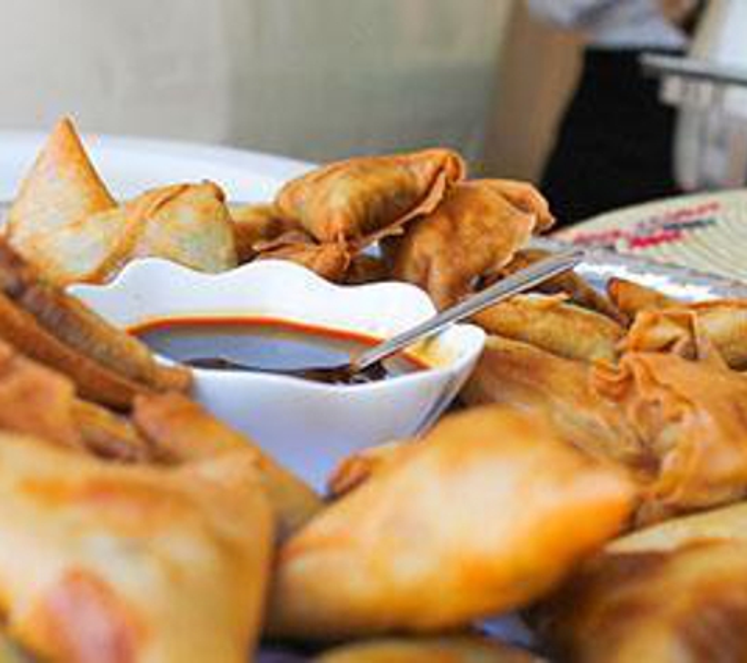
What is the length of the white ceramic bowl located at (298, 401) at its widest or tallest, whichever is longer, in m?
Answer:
Looks like 0.108 m.
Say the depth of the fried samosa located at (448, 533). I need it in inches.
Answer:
Looks like 17.9 in.
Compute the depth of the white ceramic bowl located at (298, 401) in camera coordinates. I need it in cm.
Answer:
56.4 cm, roughly.
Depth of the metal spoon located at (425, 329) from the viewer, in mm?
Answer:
Roughly 614 mm.
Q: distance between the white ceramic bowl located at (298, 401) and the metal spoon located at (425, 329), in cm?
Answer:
Around 6.4 cm.
